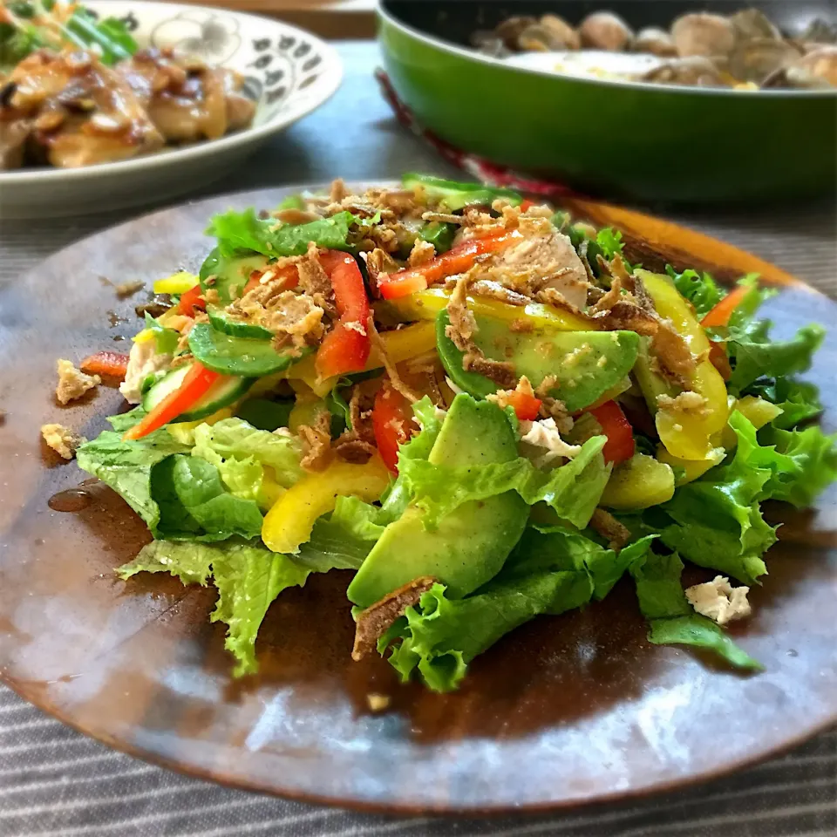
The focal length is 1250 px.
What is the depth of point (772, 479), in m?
0.436
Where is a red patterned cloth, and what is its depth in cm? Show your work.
Position in the image: (466, 157)
Opposite edges: (375, 77), (553, 199)
Size in the image = sqrt((553 - 375)^2 + (199 - 77)^2) = 216 px
Actual size: about 11.9 cm
Depth = focal length * actual size / size in the image = 1250 * 11.9 / 216 = 68.9 cm
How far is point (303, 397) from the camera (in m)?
0.457
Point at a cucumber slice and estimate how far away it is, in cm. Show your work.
Position in the image: (239, 353)
Opposite edges: (189, 343), (295, 363)
Size in the image = sqrt((295 - 189)^2 + (363 - 343)^2) = 108 px
Actual size: about 3.8 cm
Depth = focal length * actual size / size in the image = 1250 * 3.8 / 108 = 44.0 cm
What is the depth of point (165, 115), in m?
0.666
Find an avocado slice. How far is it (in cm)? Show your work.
Position in the image: (459, 529)
Opposite edges: (367, 606), (506, 419)
Size in the image = sqrt((506 - 367)^2 + (606 - 419)^2) = 233 px
Actual size: about 7.6 cm
Depth = focal length * actual size / size in the image = 1250 * 7.6 / 233 = 40.8 cm
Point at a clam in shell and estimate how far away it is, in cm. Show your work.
Position in the image: (687, 72)
Opposite edges: (642, 77), (720, 72)
Size in the image = sqrt((720 - 642)^2 + (77 - 72)^2) = 78 px
Actual size: about 4.5 cm
Depth = focal length * actual size / size in the image = 1250 * 4.5 / 78 = 72.1 cm
